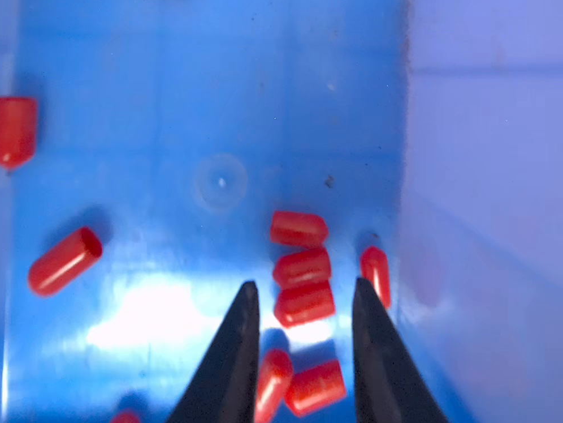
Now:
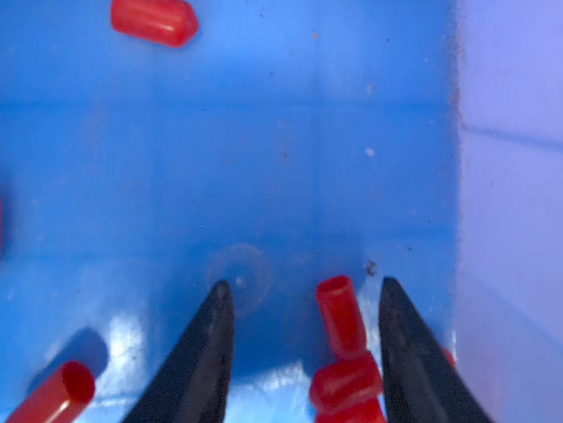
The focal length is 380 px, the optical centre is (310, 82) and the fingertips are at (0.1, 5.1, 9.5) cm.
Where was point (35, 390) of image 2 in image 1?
[59, 247]
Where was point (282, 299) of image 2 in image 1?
[257, 198]
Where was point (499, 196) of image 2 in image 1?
[431, 120]
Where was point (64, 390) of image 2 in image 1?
[81, 246]
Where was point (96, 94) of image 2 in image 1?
[113, 25]
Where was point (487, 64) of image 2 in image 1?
[427, 17]
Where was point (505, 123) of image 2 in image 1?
[436, 61]
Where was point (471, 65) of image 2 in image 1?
[417, 19]
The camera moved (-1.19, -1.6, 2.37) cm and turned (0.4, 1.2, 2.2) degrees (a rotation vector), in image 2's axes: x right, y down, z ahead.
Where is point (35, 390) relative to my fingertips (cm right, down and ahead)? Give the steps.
Same point in image 1: (59, 247)
Lens distortion: small
With the camera's turn undone = (59, 247) rotated by (-0.4, -1.2, -2.2) degrees = (53, 262)
Disparity in y = 262 - 390 = -128 px
Pixels from centre = 262 - 82 = 180 px
Depth = (focal length * move down - pixels from centre * move ahead) / disparity = (380 * (-1.6) - 180 * 2.37) / (-128) = (-608 - 426.6) / (-128) = -1034.6 / (-128) = 8.1 cm
Right of the camera ≈ -5.9 cm
Down from the camera ≈ 6.1 cm
Offset = (right, down, depth) - fingertips = (-5.9, 6.1, 8.1) - (0.1, 5.1, 9.5) = (-6.0, 1.0, -1.4) cm
If I closed now, would that point be between the fingertips? no
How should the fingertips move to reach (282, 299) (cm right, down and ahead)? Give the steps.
Same point in image 1: (257, 198)
Lens distortion: small
With the camera's turn undone = (257, 198) rotated by (-0.4, -1.2, -2.2) degrees = (253, 203)
Disparity in y = 203 - 299 = -96 px
Pixels from centre = 203 - 82 = 121 px
Depth = (focal length * move down - pixels from centre * move ahead) / disparity = (380 * (-1.6) - 121 * 2.37) / (-96) = (-608 - 286.77) / (-96) = -894.77 / (-96) = 9.3 cm
Right of the camera ≈ -0.7 cm
Down from the camera ≈ 4.9 cm
Offset = (right, down, depth) - fingertips = (-0.7, 4.9, 9.3) - (0.1, 5.1, 9.5) = (-0.8, -0.2, -0.2) cm
If I closed now, would that point be between the fingertips? yes
